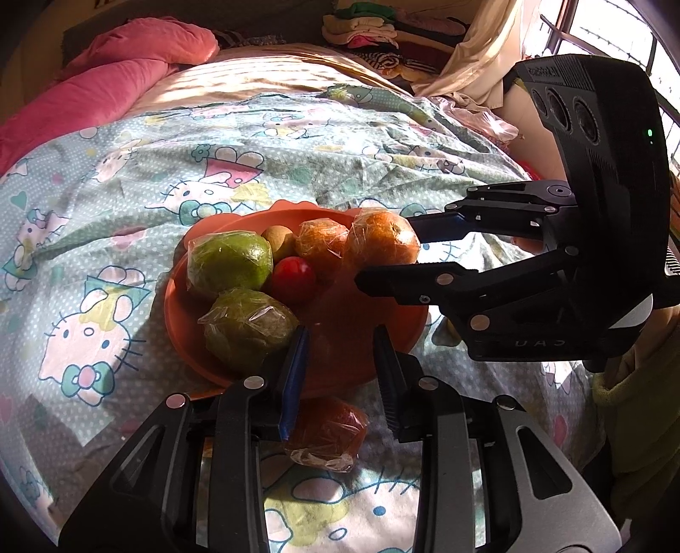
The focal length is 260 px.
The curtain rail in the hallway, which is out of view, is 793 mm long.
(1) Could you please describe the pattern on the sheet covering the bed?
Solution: It has white cartoon cats with bows on a pale blue background with small dots.
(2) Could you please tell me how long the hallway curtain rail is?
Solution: The hallway curtain rail is 793 mm long.
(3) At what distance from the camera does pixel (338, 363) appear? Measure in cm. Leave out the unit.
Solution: 12.4
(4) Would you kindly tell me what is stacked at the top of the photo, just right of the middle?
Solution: A pile of folded cloth items
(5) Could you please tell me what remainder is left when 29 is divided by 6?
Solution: A remainder of five
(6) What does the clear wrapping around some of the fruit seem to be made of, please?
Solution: Thin, clear plastic
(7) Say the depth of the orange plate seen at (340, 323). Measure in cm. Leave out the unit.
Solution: 14.6
